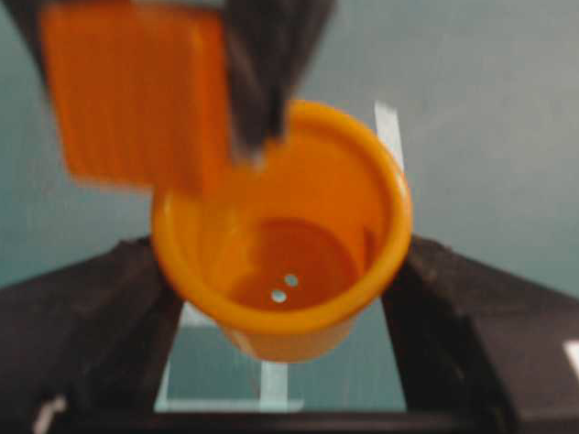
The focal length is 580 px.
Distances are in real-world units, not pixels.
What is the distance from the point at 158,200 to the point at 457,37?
267 mm

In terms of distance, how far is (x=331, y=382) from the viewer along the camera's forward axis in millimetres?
254

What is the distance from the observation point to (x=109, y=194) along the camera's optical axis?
0.292 metres

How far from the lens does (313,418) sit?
0.076m

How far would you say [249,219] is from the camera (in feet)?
0.520

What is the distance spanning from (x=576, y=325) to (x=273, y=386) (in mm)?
185

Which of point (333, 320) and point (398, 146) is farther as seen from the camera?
point (398, 146)

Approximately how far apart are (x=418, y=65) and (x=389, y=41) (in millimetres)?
22

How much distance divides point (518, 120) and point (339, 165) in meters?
0.207

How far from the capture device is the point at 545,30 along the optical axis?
0.338 meters

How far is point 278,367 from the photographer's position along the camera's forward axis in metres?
0.255

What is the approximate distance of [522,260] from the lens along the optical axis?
0.280 m

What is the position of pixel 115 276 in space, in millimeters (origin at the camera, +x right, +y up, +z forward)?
(-31, -10, 103)

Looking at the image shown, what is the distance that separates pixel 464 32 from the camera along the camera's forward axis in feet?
1.108

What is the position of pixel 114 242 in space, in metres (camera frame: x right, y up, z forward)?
(-0.085, -0.012, 0.282)

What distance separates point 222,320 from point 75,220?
7.87 inches

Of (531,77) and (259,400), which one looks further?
(531,77)

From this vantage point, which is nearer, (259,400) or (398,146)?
(259,400)

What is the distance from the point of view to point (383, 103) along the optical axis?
1.041ft

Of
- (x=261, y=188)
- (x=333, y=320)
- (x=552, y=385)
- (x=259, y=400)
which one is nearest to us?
(x=552, y=385)

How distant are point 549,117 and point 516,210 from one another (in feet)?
0.201

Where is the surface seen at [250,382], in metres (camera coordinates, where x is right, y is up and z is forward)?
(-0.017, -0.072, 0.253)

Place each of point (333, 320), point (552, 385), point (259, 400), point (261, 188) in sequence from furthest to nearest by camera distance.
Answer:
point (259, 400) → point (261, 188) → point (333, 320) → point (552, 385)
